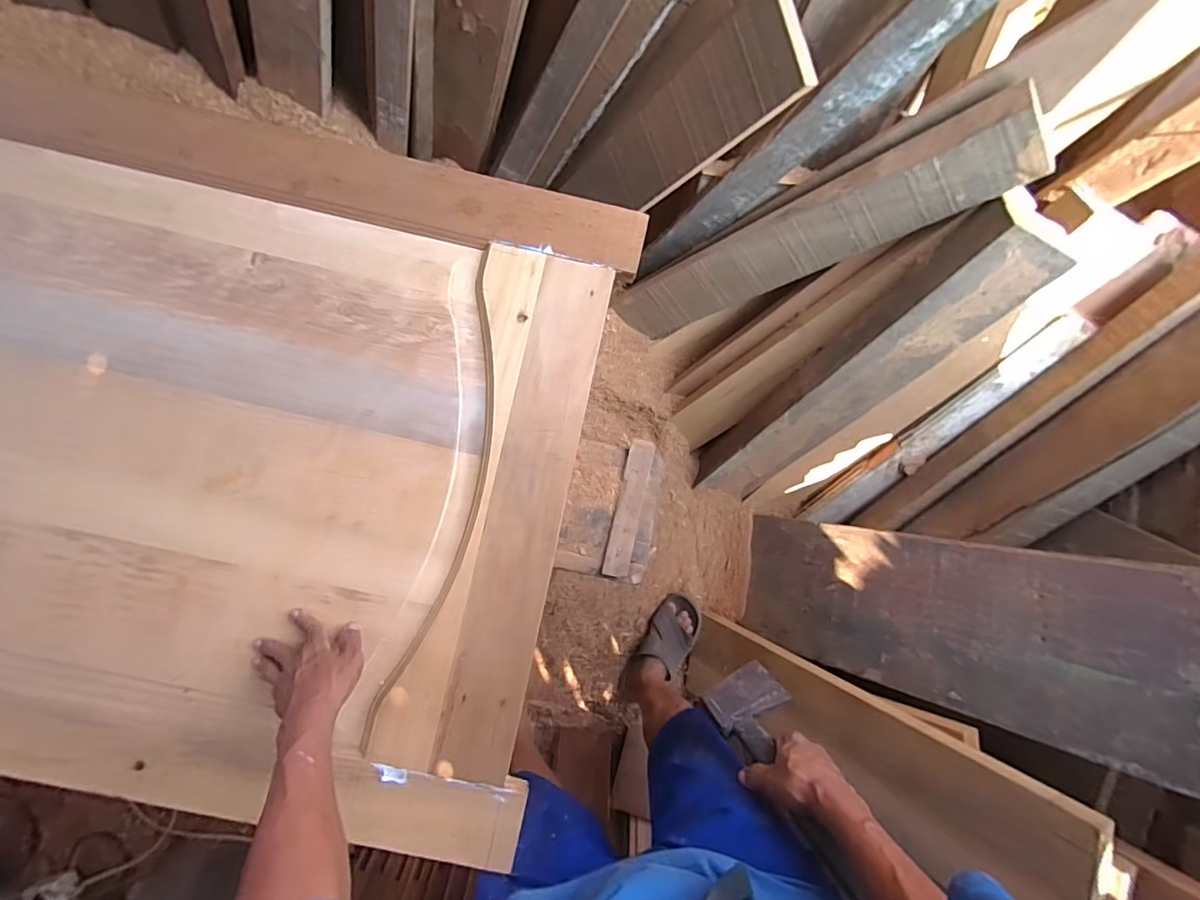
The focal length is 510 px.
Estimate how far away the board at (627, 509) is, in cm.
73.6
